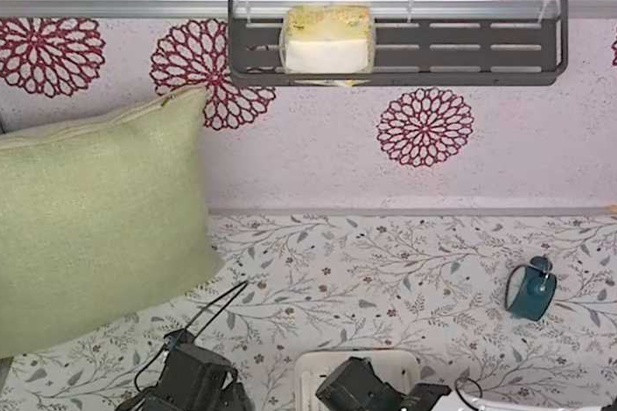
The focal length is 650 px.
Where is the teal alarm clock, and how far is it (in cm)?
(538, 282), 102.3 cm
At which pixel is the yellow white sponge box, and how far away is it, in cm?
(330, 45), 92.1 cm
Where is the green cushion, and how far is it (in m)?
(101, 216), 0.834 m
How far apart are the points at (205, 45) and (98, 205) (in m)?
0.35
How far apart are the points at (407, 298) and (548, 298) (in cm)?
22.8
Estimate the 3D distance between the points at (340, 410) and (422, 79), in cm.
50.5
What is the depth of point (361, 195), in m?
1.27
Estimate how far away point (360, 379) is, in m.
0.72
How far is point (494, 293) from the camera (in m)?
1.13
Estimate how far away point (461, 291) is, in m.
1.13
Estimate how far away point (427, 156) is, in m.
1.21
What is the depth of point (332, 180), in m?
1.24
